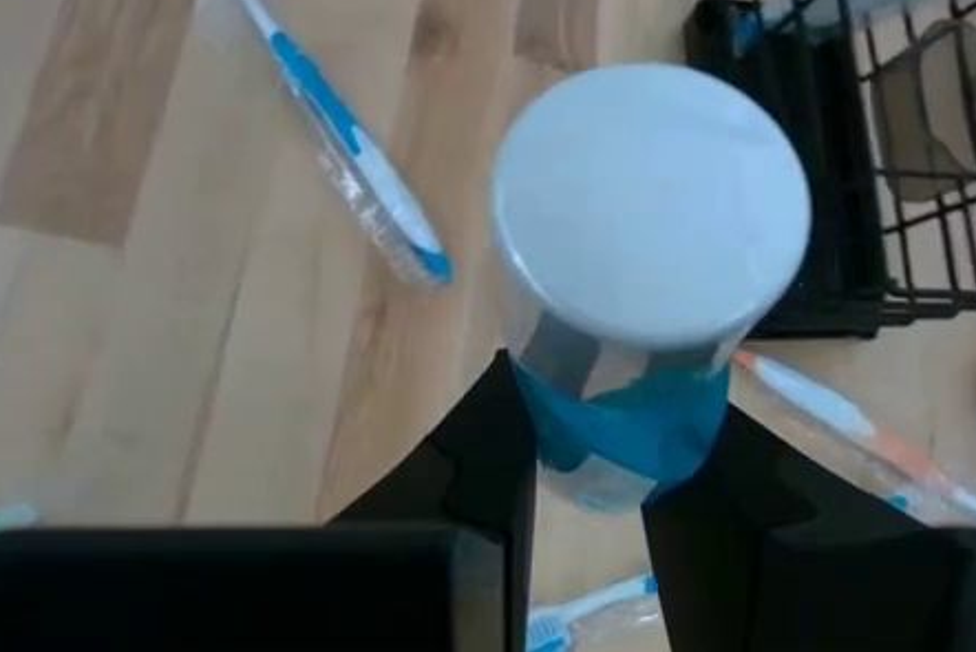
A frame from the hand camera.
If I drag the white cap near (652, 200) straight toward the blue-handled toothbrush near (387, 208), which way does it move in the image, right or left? left
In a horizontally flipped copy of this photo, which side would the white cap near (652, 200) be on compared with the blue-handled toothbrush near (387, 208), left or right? left
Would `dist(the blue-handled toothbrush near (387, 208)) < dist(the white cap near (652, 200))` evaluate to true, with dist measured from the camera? no
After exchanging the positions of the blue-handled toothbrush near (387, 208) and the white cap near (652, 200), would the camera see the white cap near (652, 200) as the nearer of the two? no
